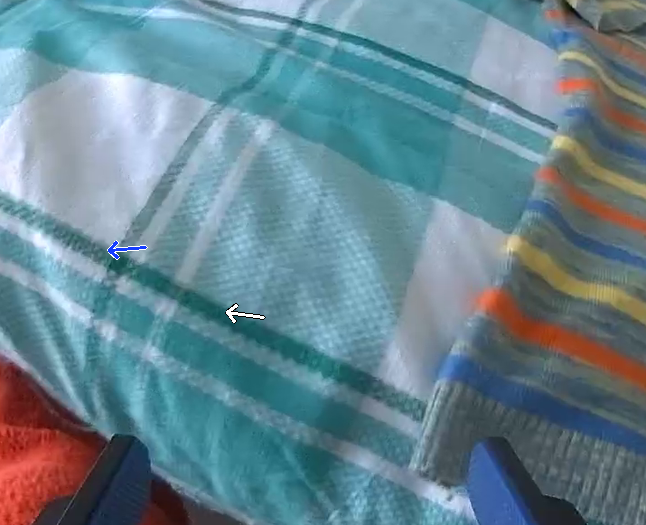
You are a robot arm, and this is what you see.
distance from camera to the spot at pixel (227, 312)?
The depth is 6.8 inches.
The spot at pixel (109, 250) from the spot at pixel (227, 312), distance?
Roughly 1.8 inches.
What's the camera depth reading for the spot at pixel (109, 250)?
The spot at pixel (109, 250) sits about 6.9 inches away.
